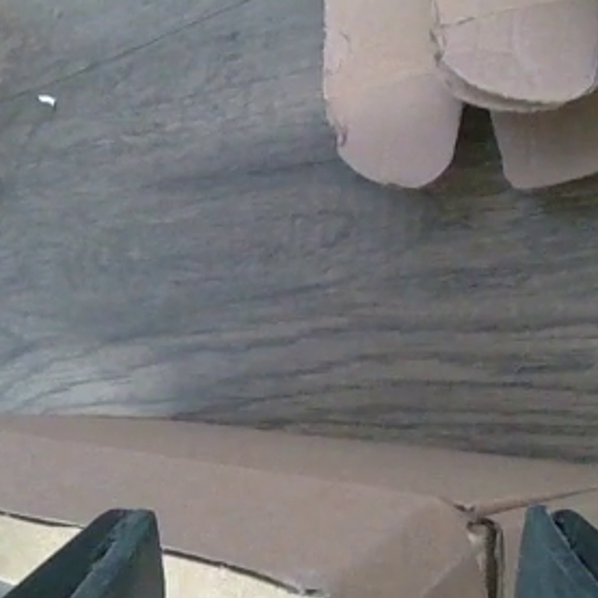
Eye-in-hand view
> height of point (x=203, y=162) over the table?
0.0 inches
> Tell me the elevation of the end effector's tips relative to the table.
6.7 inches
